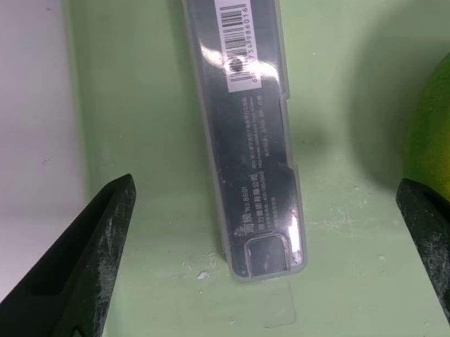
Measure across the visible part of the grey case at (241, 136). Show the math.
Real span ≈ 3.3 cm
Edge pixels: (207, 141), (287, 131)
Span in the image = √((287 − 207)² + (141 − 131)²) = 81 px
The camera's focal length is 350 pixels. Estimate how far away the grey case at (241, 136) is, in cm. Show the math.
Depth = focal length × real span ÷ span in the image = 350 × 3.3 ÷ 81 = 14.3 cm
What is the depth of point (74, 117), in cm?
15.0
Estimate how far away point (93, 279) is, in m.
0.085
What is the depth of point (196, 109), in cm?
15.2
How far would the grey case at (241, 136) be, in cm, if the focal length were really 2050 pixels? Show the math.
Depth = focal length × real span ÷ span in the image = 2050 × 3.3 ÷ 81 = 83.5 cm
